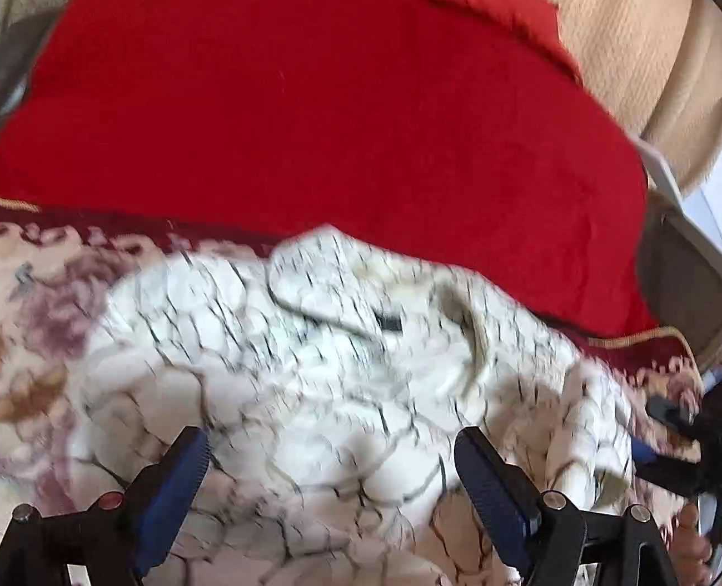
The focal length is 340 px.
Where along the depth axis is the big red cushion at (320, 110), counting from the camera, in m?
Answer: It's about 0.426 m away.
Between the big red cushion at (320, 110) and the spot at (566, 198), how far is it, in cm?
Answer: roughly 46.9 cm
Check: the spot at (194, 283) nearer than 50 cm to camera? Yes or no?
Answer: Yes.
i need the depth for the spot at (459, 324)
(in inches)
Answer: Estimated at 13.2 in.
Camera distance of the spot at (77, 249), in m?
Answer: 0.269 m.
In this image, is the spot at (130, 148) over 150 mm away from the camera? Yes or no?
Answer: Yes.
